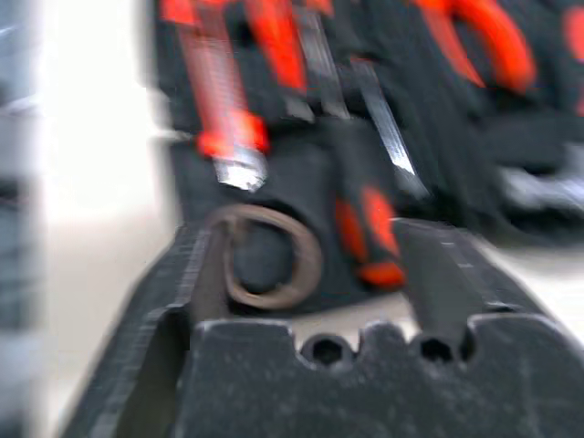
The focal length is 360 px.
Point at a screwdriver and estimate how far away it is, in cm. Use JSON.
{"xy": [366, 213], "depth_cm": 17.5}
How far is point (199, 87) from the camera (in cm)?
20.3
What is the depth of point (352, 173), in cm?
18.4
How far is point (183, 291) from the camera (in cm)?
6.6
